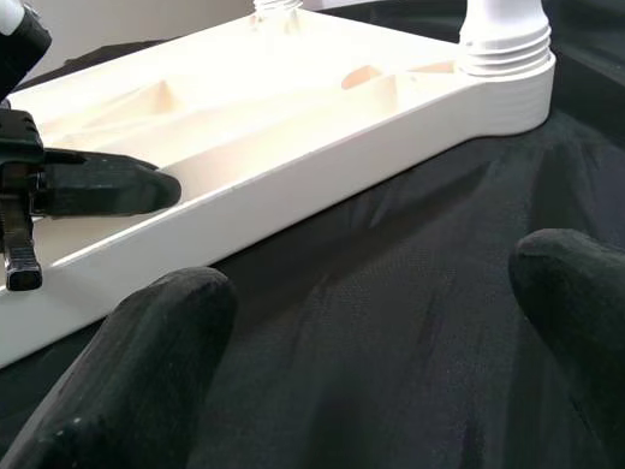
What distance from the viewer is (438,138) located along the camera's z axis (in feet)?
0.869

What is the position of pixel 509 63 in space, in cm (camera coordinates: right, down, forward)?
(9.9, -8.6, 23.8)

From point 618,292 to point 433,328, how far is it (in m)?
0.117

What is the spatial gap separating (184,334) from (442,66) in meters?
0.258

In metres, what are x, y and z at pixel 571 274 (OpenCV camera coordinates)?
(0.043, 0.007, 0.079)

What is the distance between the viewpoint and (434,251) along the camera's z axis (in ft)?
0.703

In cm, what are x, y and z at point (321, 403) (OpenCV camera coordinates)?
(0.3, 5.8, 16.9)

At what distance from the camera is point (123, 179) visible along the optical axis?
0.239m

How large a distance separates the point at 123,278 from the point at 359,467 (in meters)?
0.129

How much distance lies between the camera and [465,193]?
0.240 metres

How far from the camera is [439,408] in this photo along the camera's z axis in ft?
0.518

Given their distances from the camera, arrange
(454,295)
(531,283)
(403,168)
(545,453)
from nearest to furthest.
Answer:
(531,283), (545,453), (454,295), (403,168)

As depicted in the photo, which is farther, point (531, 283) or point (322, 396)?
point (322, 396)

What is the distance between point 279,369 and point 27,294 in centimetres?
10.8

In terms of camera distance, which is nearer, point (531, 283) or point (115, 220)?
point (531, 283)

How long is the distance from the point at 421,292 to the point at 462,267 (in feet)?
0.071

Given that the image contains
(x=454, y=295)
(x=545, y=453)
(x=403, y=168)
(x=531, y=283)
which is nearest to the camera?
(x=531, y=283)

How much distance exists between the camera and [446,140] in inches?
10.53

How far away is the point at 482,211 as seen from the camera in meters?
0.227

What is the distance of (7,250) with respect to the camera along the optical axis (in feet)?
0.622

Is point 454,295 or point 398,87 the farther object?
point 398,87

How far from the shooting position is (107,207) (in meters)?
0.239

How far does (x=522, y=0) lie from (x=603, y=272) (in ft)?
0.660
